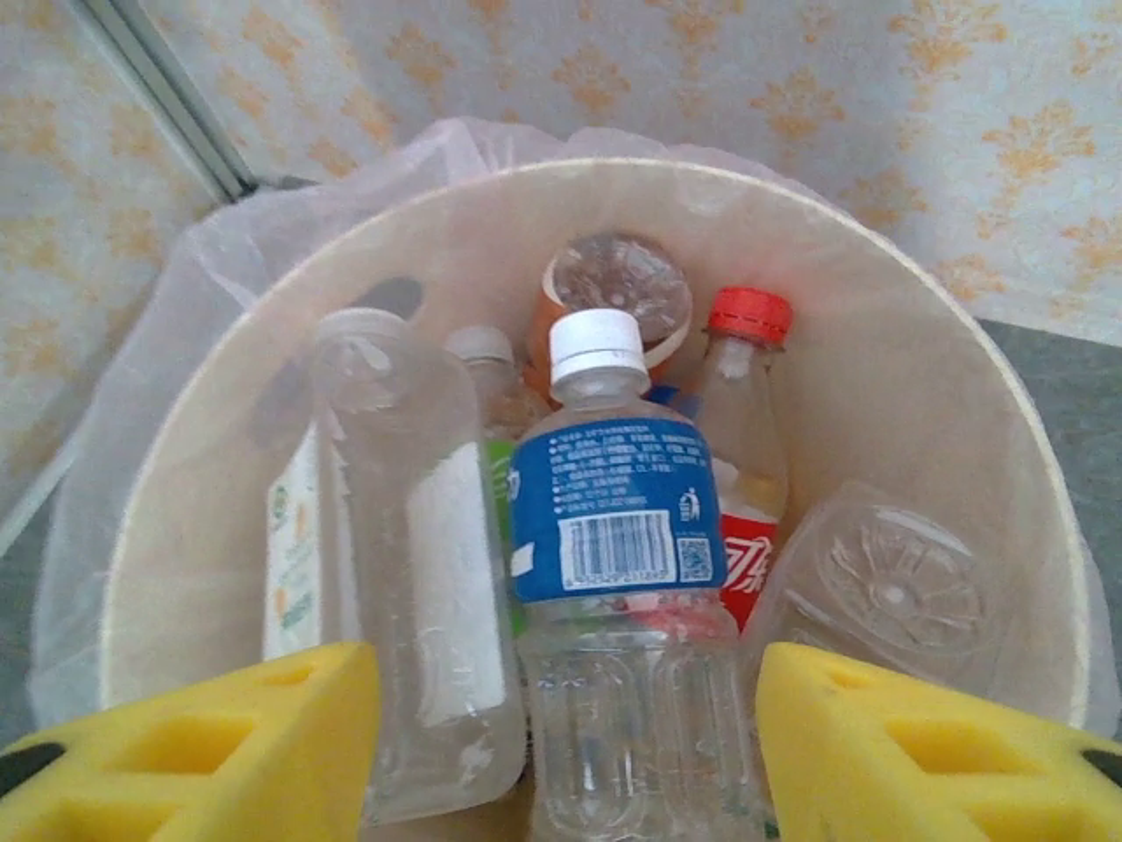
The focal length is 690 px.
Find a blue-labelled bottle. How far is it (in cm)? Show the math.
Pixel: (617, 565)
Edges: (515, 587), (725, 570)
Size in pixels = sqrt((725 - 515)^2 + (587 - 570)^2) = 211 px
Real size ≈ 5.9 cm
Distance from the camera = focal length * real size / size in pixels = 690 * 5.9 / 211 = 19.3 cm
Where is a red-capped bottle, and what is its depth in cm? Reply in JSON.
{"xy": [726, 402], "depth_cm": 25.5}
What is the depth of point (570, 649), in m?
0.178
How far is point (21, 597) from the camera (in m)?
0.527
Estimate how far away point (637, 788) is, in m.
0.168
